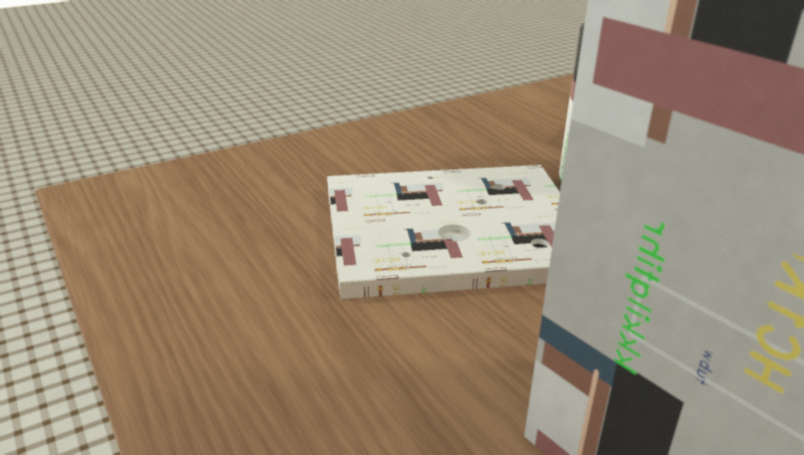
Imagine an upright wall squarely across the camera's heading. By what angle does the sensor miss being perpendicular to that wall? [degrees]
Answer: 59
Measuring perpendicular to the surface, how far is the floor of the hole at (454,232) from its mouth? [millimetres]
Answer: 5
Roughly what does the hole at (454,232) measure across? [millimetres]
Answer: 19
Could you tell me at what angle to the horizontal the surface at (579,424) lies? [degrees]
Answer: 90
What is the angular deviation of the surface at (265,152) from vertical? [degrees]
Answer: 90
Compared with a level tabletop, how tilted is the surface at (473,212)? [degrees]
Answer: 0
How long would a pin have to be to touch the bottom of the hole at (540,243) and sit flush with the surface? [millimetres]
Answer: 3
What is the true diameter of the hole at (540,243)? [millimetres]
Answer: 10
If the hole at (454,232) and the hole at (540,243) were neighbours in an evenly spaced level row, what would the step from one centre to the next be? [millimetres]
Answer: 49
